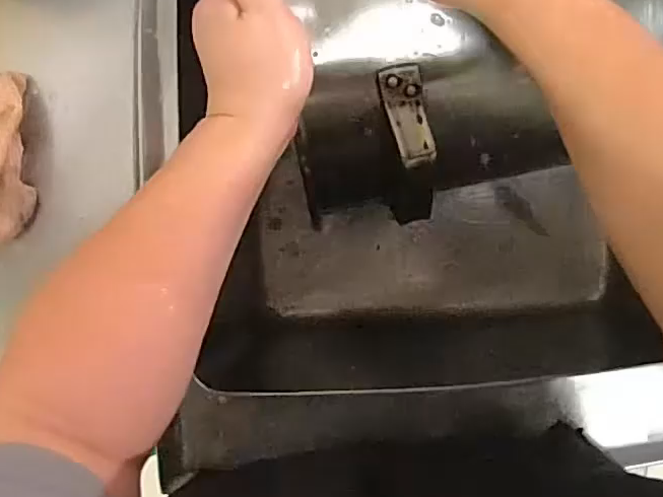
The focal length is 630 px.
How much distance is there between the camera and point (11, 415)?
0.877 ft

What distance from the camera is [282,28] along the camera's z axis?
330 millimetres

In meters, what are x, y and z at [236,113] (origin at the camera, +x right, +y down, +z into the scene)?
(-0.052, -0.074, 0.335)

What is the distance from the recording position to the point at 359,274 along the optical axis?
727 millimetres

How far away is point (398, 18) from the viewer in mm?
376

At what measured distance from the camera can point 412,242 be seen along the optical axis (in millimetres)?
723

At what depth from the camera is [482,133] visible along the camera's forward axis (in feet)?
1.444

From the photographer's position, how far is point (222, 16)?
0.331 metres

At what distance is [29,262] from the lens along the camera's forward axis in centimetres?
42.2

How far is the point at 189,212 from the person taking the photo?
0.323 m
